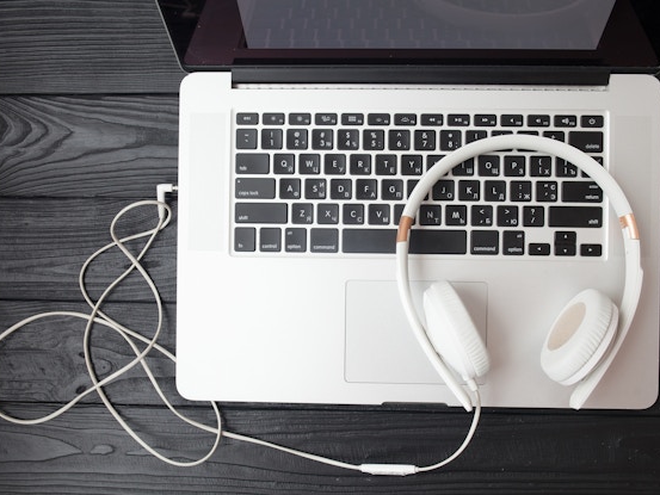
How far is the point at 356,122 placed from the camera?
56 cm

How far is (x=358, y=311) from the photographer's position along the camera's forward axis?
558mm

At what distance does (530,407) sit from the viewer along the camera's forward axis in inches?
22.5

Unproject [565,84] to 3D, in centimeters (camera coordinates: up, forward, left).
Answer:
(15, 56, -22)

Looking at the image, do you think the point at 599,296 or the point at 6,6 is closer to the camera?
the point at 599,296

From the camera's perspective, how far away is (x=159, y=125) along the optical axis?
0.63 m

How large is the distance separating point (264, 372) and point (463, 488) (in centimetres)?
24

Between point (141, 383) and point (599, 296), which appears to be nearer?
point (599, 296)

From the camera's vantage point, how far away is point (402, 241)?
52 centimetres

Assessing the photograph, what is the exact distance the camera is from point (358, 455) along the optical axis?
62 cm

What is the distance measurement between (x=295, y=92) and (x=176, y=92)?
0.14 m

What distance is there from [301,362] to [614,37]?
15.8 inches

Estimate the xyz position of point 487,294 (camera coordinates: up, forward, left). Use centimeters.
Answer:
(-4, 55, -14)

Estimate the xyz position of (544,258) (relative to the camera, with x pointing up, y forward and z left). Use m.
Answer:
(-0.01, 0.55, -0.19)

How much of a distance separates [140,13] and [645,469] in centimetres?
69

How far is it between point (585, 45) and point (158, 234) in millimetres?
445

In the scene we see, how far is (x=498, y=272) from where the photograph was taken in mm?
547

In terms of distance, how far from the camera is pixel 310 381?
563 mm

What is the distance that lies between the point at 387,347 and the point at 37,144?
420 millimetres

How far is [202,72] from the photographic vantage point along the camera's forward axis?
57 centimetres
